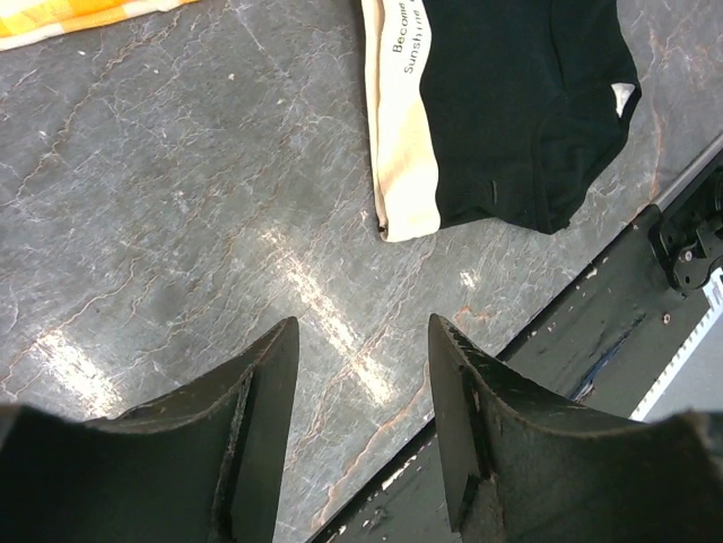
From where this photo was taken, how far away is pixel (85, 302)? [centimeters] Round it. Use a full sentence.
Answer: From where the picture was taken, pixel (85, 302) is about 19 centimeters away.
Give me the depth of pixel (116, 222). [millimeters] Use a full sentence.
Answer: From the viewpoint of this photo, pixel (116, 222) is 195 millimeters away.
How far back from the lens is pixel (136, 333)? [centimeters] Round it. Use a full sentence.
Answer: From the lens, pixel (136, 333) is about 20 centimeters away.
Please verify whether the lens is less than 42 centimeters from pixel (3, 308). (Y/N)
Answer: Y.
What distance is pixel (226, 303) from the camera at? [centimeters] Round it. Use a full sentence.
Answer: Relative to the camera, pixel (226, 303) sits at a depth of 21 centimeters.
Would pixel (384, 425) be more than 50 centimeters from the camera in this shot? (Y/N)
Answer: N.
